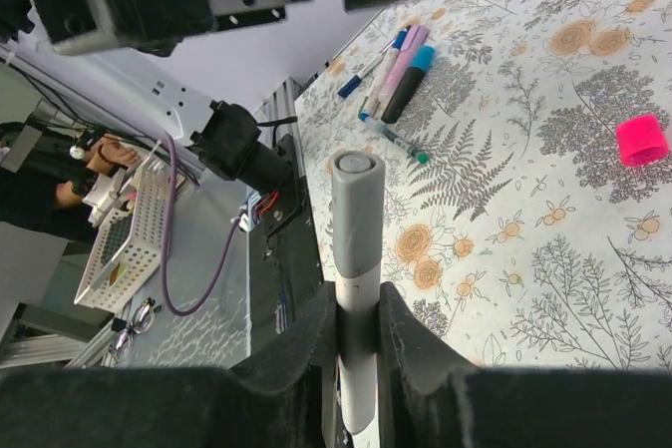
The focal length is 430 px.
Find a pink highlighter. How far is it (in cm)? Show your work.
Position in the image: (417, 36)
Edge pixels: (378, 100), (423, 26)
Span in pixels = sqrt((423 - 378)^2 + (100 - 26)^2) = 87 px
Actual span: about 11.9 cm
Distance = focal length * actual span / span in pixels = 430 * 11.9 / 87 = 58.8 cm
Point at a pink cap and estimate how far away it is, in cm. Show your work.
Position in the image: (643, 146)
Edge pixels: (633, 119), (648, 163)
Span in pixels = sqrt((648 - 633)^2 + (163 - 119)^2) = 46 px
Actual span: about 3.2 cm
Distance = focal length * actual span / span in pixels = 430 * 3.2 / 46 = 29.9 cm
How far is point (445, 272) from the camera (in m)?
0.368
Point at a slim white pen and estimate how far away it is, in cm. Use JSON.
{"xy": [370, 107], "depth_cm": 56.2}
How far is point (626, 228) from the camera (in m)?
0.282
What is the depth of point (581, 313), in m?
0.277
